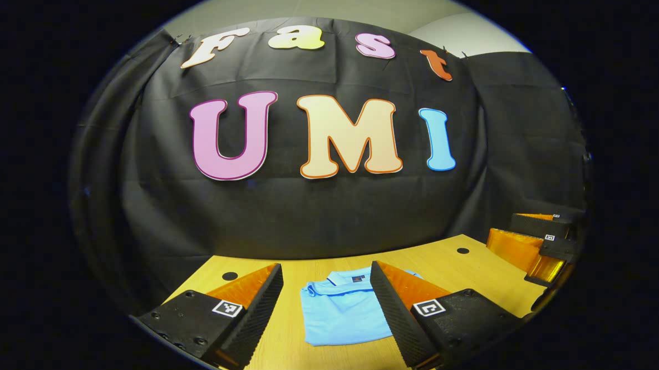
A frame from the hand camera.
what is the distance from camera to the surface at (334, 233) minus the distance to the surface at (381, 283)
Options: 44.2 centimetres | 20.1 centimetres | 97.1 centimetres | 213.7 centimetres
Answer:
44.2 centimetres
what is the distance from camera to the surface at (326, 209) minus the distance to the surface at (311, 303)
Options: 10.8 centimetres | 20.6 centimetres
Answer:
20.6 centimetres
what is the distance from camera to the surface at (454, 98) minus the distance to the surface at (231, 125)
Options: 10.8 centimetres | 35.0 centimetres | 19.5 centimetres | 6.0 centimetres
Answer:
10.8 centimetres
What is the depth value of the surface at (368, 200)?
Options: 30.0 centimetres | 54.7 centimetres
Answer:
54.7 centimetres
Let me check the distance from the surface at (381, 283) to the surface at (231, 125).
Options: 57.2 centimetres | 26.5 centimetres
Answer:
57.2 centimetres
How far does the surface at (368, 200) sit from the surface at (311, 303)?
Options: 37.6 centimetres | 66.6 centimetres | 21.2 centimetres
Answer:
37.6 centimetres
